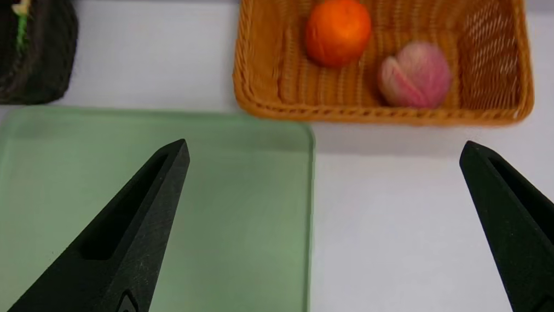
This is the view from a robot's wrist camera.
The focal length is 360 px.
camera-to-spot at pixel <193, 32> distance: 19.1in
the spot at pixel <139, 163>/the spot at pixel <135, 209> farther from lens: the spot at pixel <139, 163>
the spot at pixel <407, 17> depth from viewpoint: 17.2in
